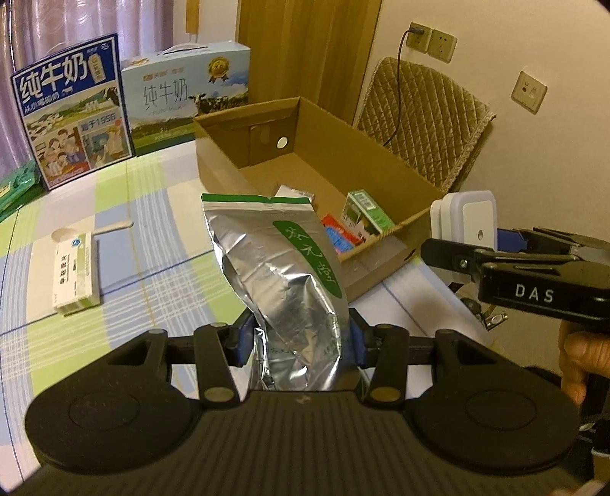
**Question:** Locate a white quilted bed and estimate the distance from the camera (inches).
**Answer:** I can't see the white quilted bed here.

**Question:** does the spot at (207, 123) sit further than 7.8 inches away from the lens
**Answer:** Yes

**Question:** please estimate depth for the spot at (513, 145)
Give it in inches. Answer in a sentence.
**Answer:** In this image, the depth of the spot at (513, 145) is roughly 22.6 inches.

**Question:** Point to a checked tablecloth.
**Answer:** (153, 244)

**Question:** Locate the silver foil pouch with one point.
**Answer:** (282, 267)

**Question:** Do you see a pale spoon anywhere?
**Answer:** Yes

**Question:** Give a pixel on the open cardboard box, and its distance along the optical axis in inches.
**Answer:** (317, 126), 19.0 inches

